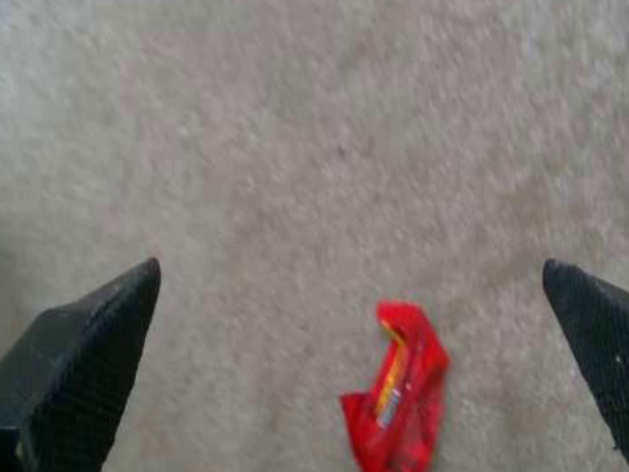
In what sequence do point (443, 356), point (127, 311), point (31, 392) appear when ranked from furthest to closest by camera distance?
point (443, 356)
point (127, 311)
point (31, 392)

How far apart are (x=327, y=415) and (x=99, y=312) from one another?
15.0 centimetres

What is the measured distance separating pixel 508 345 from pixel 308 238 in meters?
0.110

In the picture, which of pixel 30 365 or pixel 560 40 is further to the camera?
pixel 560 40

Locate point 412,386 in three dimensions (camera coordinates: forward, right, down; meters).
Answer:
(0.208, 0.048, 0.055)

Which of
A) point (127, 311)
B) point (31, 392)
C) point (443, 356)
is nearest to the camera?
point (31, 392)

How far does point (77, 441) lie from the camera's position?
8.2cm

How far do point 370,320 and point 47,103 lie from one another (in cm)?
23.1

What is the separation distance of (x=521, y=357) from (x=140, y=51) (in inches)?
10.17

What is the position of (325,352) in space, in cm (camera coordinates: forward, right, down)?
(22.8, 0.6, 4.6)

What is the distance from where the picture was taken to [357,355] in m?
0.225

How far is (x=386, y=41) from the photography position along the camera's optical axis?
253 mm

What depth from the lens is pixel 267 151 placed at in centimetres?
25.5

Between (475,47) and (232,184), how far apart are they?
14.7 cm

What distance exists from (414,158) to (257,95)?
96mm

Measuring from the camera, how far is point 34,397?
0.073 meters

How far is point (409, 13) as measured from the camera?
25.3cm

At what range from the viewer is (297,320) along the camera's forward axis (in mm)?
233

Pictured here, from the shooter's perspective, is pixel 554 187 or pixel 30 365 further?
pixel 554 187

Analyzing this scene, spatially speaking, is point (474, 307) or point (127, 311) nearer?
point (127, 311)

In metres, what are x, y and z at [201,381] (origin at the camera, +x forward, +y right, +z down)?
(0.236, -0.062, 0.060)

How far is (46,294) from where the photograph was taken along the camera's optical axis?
263mm

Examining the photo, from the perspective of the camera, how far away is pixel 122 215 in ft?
0.864
